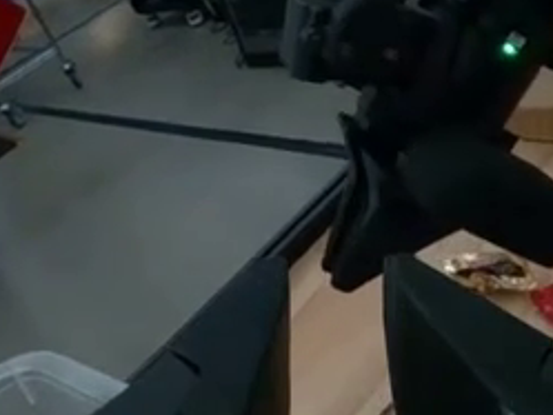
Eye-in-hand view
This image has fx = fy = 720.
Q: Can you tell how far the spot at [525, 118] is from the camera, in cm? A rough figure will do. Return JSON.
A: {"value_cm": 58}
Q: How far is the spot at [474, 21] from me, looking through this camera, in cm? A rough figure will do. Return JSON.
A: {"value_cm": 28}
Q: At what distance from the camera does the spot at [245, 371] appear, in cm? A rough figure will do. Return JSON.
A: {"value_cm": 7}
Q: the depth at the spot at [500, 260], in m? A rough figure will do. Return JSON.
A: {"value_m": 0.48}
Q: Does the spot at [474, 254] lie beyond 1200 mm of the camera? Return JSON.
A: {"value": false}
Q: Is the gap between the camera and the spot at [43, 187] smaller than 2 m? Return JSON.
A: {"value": false}
